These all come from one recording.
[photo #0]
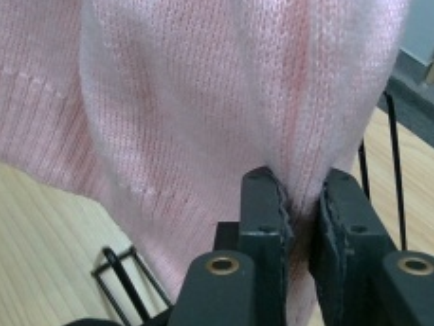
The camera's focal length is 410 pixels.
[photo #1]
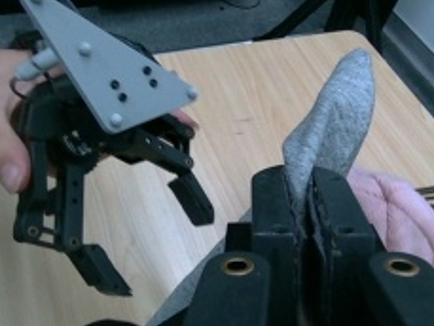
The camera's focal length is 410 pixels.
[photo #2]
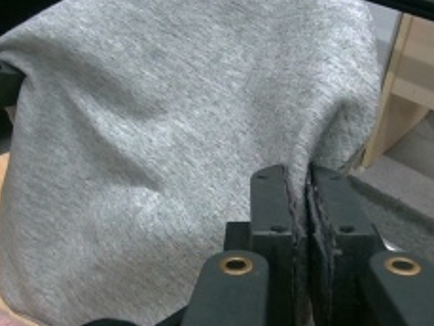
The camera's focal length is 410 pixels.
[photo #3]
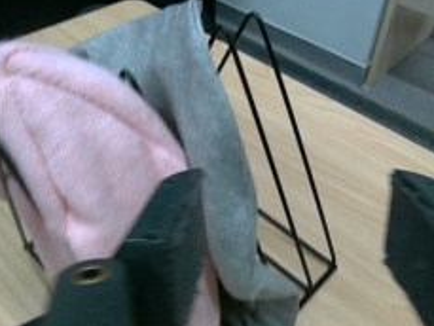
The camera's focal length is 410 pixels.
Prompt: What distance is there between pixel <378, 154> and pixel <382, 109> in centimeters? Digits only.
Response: 109.7

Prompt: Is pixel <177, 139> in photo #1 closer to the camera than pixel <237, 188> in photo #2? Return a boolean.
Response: False

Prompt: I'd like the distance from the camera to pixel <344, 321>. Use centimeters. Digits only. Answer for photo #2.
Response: 7.7

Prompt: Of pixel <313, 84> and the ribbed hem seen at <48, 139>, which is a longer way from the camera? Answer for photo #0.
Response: ribbed hem seen at <48, 139>

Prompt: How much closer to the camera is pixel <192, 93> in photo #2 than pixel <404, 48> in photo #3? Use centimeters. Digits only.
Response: 140.2

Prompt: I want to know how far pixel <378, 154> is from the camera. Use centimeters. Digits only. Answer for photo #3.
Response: 41.1

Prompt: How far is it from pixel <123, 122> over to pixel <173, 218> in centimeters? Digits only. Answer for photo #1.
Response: 25.0

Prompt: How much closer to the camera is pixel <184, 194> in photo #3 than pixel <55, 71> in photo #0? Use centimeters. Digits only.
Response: 7.8

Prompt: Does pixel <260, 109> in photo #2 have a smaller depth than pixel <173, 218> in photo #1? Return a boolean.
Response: True

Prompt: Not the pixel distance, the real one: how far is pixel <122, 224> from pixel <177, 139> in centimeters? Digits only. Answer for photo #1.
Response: 17.4

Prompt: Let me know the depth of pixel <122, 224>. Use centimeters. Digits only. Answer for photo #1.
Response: 43.4

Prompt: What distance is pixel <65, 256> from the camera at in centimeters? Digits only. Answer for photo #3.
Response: 17.7

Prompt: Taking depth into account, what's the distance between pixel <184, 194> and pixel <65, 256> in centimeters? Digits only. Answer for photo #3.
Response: 10.6

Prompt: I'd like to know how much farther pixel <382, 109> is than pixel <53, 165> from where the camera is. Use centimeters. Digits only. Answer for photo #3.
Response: 124.3

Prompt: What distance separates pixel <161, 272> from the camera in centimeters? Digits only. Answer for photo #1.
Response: 40.8

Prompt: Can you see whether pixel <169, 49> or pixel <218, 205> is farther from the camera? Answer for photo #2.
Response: pixel <169, 49>

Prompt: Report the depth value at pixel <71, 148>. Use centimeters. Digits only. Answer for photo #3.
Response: 16.7

